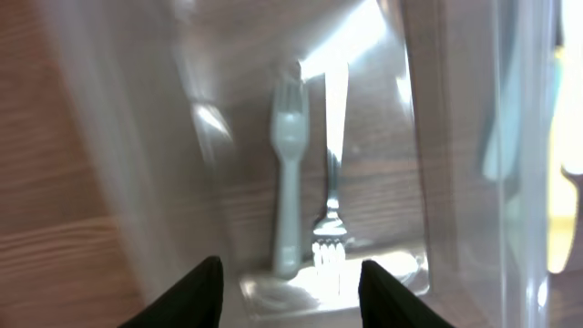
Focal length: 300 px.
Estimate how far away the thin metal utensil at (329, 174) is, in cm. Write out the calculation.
True size ~ 16.2 cm
Opposite edges: (329, 267), (330, 69)
Size in pixels = sqrt((330 - 329)**2 + (267 - 69)**2) = 198 px
Distance from the camera = focal length * true size / size in pixels = 300 * 16.2 / 198 = 24.5 cm
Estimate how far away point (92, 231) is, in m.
0.250
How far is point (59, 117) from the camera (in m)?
0.229
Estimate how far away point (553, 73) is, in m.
0.207
